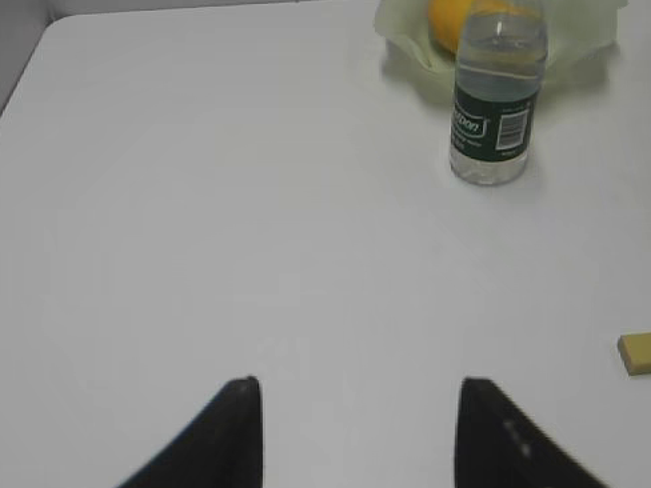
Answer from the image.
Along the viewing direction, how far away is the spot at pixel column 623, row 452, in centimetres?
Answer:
34.9 cm or so.
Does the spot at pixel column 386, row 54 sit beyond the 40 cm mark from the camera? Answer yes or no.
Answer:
yes
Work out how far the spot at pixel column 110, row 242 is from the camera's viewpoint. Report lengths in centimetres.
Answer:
Depth: 47.9 cm.
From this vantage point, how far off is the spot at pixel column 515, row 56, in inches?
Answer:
16.4 in.
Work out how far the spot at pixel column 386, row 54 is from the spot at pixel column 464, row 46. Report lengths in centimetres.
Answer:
Approximately 19.3 cm.
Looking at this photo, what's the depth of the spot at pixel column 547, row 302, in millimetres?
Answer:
Roughly 417 mm.
